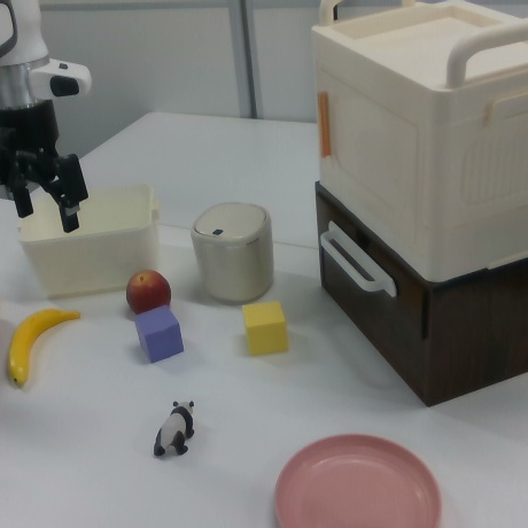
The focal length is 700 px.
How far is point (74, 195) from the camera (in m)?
0.864
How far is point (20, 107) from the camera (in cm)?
82.3
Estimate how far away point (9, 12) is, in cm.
73.8
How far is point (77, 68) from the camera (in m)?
0.834
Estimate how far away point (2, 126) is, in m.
0.832
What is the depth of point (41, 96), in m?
0.814
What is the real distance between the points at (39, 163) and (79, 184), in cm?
5.6
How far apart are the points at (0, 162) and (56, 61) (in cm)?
16.2
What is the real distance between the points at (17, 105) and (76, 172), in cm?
10.3
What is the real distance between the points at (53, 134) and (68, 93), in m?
0.060
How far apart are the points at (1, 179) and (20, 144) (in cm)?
11.2
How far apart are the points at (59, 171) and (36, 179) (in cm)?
5.5
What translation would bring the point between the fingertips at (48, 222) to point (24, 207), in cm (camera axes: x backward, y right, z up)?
-1.5, -3.7, 2.1
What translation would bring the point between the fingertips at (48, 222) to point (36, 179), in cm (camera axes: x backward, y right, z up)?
4.7, -0.4, 5.0
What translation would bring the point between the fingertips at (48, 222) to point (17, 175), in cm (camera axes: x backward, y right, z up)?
3.7, -3.0, 5.8
